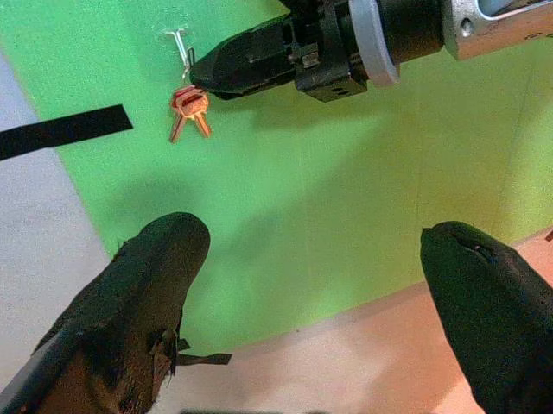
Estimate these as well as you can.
Which has the larger distance to the camera, point (291, 376) or point (320, 165)?
(A) point (291, 376)
(B) point (320, 165)
(A)
Who's farther from the camera here, point (318, 299) or point (3, 274)?
(A) point (3, 274)
(B) point (318, 299)
(B)
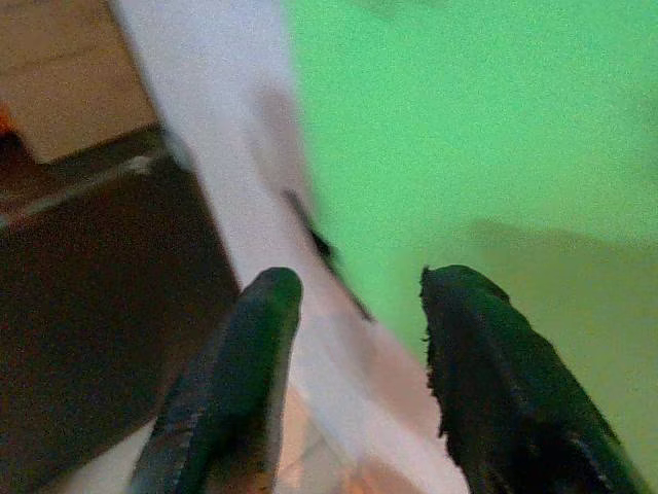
Which has the larger distance to the camera, point (331, 363) or point (504, 397)?
(A) point (331, 363)
(B) point (504, 397)
(A)
Who's farther from the camera here, point (445, 344) or point (312, 113)?
(A) point (445, 344)
(B) point (312, 113)
(B)
